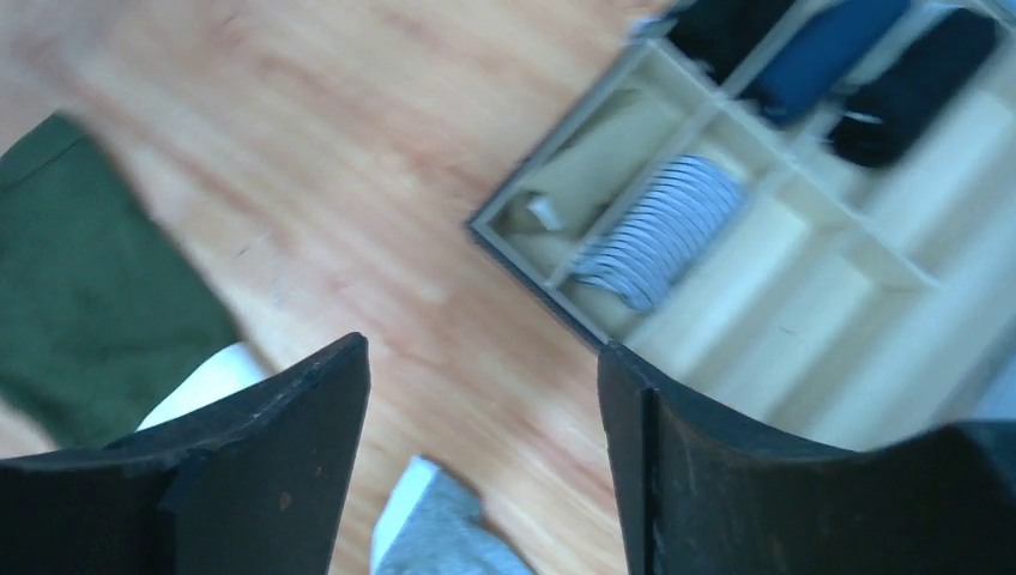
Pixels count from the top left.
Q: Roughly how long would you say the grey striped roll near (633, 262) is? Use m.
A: 0.102
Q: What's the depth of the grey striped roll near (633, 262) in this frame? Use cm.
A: 30.1
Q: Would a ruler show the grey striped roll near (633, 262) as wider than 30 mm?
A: Yes.
